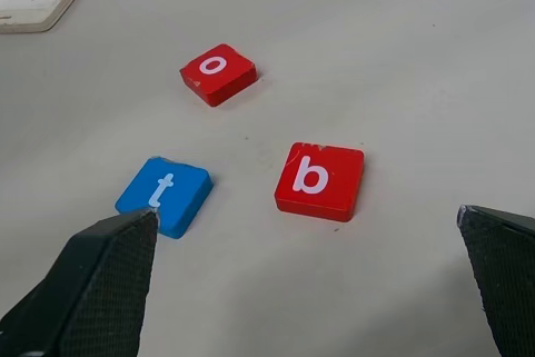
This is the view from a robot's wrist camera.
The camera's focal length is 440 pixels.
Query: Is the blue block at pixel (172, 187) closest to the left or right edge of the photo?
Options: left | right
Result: left
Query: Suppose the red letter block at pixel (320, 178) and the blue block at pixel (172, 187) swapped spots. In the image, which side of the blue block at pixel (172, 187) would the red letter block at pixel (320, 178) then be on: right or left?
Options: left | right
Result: left
